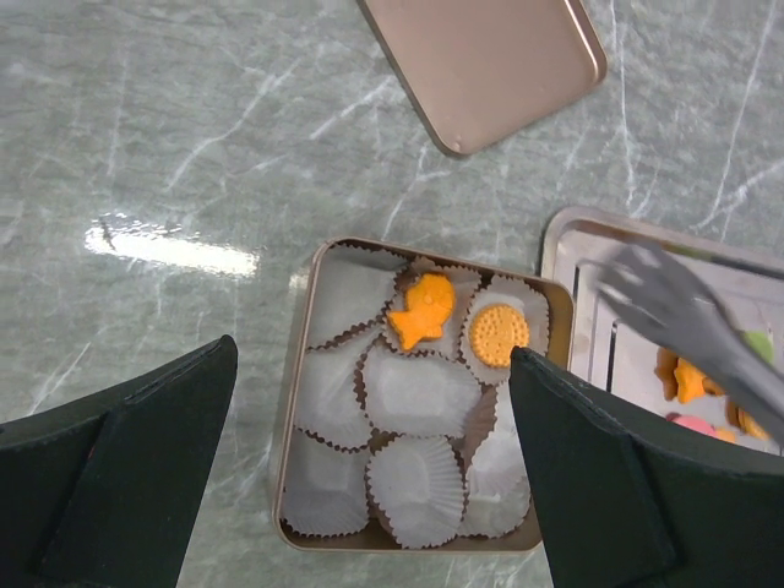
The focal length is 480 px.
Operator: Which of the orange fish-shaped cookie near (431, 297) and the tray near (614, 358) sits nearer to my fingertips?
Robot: The orange fish-shaped cookie
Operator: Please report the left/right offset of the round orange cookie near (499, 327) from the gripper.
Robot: Right: 8.6 centimetres
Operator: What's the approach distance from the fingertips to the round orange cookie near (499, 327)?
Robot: Around 13.1 centimetres
